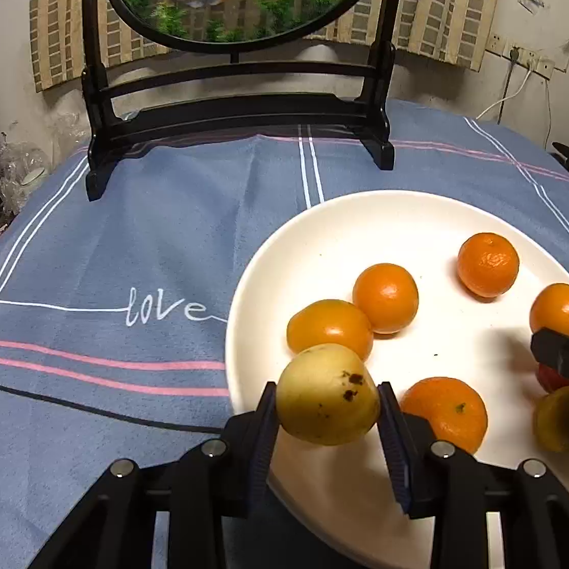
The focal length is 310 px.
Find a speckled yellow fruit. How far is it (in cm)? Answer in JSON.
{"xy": [327, 401], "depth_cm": 9.5}
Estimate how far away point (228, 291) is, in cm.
19.0
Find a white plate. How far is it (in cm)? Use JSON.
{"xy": [336, 489], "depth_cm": 12.0}
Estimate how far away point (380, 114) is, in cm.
31.5
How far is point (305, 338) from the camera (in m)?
0.144
